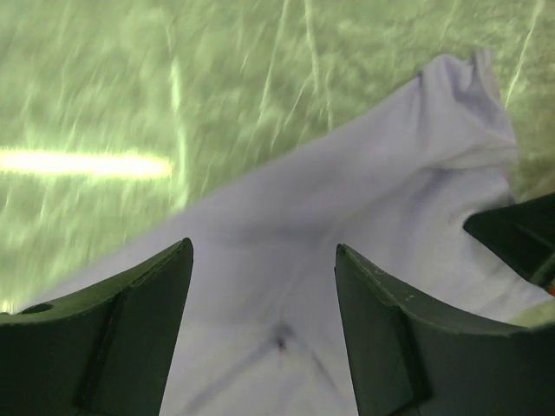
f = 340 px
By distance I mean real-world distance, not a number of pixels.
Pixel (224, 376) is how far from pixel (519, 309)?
Roughly 268mm in a straight line.
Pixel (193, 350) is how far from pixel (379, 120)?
Roughly 219mm in a straight line.
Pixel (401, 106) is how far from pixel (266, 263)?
Roughly 159mm in a straight line.
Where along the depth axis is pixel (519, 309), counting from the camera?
I'd say 305mm.
